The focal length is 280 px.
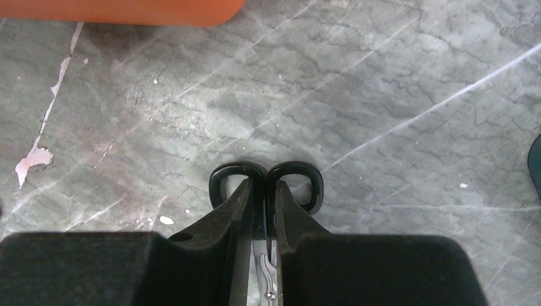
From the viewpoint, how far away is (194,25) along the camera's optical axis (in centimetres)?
12.3

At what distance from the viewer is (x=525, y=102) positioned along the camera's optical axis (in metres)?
0.136

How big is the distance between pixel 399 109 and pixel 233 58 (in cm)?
8.7

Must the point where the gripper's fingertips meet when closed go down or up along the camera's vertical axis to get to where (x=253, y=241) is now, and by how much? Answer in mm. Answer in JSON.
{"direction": "down", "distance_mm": 37}

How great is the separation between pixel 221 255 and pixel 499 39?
0.153 metres

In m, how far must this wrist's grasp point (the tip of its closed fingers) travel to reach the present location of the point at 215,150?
0.033

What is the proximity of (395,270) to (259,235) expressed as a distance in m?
0.140

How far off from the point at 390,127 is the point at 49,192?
0.658 feet

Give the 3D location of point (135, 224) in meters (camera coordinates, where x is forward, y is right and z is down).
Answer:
(0.169, -0.086, 0.045)

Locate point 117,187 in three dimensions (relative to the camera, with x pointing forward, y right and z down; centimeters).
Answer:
(16.2, -9.3, 2.1)

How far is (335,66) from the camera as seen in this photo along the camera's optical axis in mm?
135

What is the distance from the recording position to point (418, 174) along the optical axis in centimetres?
15.0

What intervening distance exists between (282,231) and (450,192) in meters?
0.119

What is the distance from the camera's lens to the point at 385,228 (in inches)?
6.36

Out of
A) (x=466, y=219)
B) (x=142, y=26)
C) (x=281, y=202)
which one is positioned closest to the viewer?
(x=281, y=202)

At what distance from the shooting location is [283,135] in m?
0.147

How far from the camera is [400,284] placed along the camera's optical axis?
0.030 metres

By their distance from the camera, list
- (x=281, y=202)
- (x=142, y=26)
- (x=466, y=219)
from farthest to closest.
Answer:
(x=466, y=219)
(x=142, y=26)
(x=281, y=202)

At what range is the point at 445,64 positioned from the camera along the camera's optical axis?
0.433 ft

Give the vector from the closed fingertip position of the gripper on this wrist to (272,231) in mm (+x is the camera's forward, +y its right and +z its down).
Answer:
(16, 4, 29)

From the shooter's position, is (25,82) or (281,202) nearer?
(281,202)

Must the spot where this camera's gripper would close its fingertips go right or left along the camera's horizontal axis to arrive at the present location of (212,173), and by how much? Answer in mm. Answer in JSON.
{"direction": "left", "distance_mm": 29}

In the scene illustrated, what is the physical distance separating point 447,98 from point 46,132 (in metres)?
0.215

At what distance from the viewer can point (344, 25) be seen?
5.07 inches

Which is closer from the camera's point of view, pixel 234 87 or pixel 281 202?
pixel 281 202

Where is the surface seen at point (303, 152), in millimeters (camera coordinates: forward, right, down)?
(149, 15, 0)

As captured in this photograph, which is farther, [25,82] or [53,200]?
[53,200]
